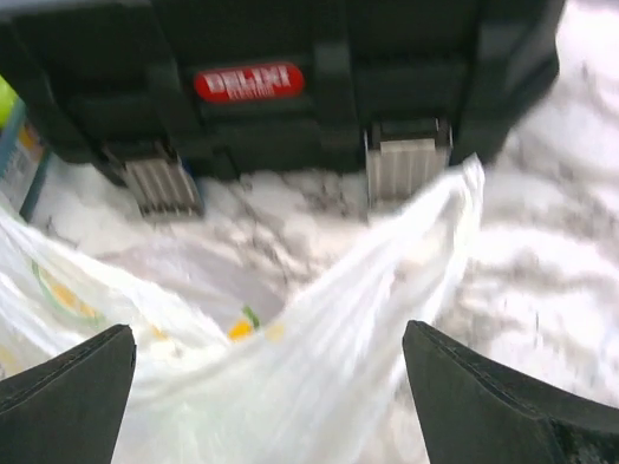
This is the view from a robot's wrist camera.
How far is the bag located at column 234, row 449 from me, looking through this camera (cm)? 23.2
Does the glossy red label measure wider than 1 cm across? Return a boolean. True
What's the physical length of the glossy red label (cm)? 7.9
